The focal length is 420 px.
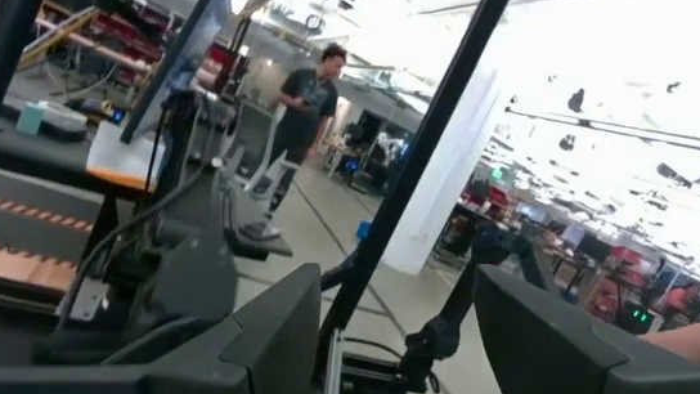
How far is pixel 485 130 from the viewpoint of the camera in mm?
4207

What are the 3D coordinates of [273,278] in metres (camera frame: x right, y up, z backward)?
(-0.560, -0.602, -3.071)

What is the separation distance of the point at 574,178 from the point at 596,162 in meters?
0.285

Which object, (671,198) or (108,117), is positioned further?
(671,198)

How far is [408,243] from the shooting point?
4494 mm

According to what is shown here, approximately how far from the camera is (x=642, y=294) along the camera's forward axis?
14.394 ft

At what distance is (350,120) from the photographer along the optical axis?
5.601 m

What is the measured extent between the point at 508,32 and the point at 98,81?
446.9 cm

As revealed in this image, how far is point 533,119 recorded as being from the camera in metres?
5.095

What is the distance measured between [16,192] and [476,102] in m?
3.770

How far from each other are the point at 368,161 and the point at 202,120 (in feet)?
17.181

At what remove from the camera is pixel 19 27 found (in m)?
0.783

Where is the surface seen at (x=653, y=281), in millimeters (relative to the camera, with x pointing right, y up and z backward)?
(3287, -913, -4364)

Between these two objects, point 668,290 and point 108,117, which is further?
point 668,290

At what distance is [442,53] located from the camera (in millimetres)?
5449

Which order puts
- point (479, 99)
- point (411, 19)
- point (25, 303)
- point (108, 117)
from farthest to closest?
point (411, 19), point (479, 99), point (108, 117), point (25, 303)

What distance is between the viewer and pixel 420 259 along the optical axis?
14.938ft

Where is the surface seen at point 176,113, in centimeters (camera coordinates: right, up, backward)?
(-22.6, 10.8, -55.4)

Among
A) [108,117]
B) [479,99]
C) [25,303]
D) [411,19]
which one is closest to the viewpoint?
[25,303]

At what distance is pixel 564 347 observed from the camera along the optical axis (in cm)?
6.5

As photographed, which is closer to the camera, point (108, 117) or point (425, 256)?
point (108, 117)

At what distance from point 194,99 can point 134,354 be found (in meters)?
0.324

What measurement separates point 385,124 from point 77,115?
4.779 meters
